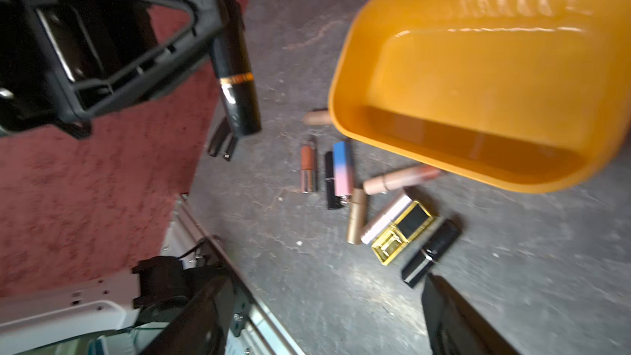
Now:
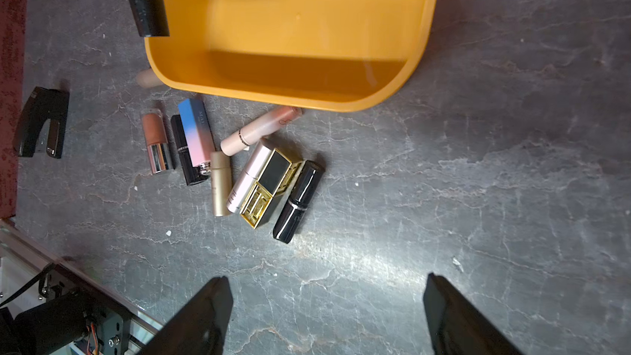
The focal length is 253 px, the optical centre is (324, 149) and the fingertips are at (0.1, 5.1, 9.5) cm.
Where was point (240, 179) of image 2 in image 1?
[377, 218]
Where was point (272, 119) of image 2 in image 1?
[416, 174]
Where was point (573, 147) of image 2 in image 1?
out of view
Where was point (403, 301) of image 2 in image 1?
out of view
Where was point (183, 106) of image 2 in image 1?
[337, 145]
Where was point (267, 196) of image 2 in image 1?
[401, 240]
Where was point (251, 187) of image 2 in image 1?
[387, 227]
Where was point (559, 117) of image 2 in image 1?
out of view
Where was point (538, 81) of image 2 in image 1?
out of view
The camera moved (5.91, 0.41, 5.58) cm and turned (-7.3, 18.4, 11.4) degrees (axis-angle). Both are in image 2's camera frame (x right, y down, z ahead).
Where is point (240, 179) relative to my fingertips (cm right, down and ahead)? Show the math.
Match in image 1: (377, 218)
Lens distortion: small
Corrected for the turn = (377, 218) rotated by (7.3, -18.4, -11.4) degrees = (304, 180)
Disparity in x = 304 - 240 = 64 px
Pixels from centre = 304 - 324 = -20 px
Depth = (focal length * move right - pixels from centre * move ahead) / disparity = (253 * 5.91 - (-20) * 5.58) / 64 = (1495.23 - (-111.6)) / 64 = 1606.83 / 64 = 25.1 cm
Right of the camera ~ -8.3 cm
Down from the camera ~ 2.8 cm
From the fingertips = (right, down, depth) - fingertips = (-8.3, 2.8, 25.1) - (0.1, 5.1, 9.5) = (-8.4, -2.3, 15.6) cm
Would the fingertips close on that exact spot? no
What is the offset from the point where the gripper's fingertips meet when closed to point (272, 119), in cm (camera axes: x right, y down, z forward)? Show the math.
Match in image 1: (416, 174)
Lens distortion: small
Corrected for the turn = (416, 174) rotated by (7.3, -18.4, -11.4) degrees = (331, 131)
Disparity in x = 331 - 272 = 59 px
Pixels from centre = 331 - 324 = 7 px
Depth = (focal length * move right - pixels from centre * move ahead) / disparity = (253 * 5.91 - 7 * 5.58) / 59 = (1495.23 - 39.06) / 59 = 1456.17 / 59 = 24.7 cm
Right of the camera ~ -5.1 cm
Down from the camera ~ -2.7 cm
From the fingertips = (right, down, depth) - fingertips = (-5.1, -2.7, 24.7) - (0.1, 5.1, 9.5) = (-5.2, -7.8, 15.2) cm
Would the fingertips close on that exact spot? no
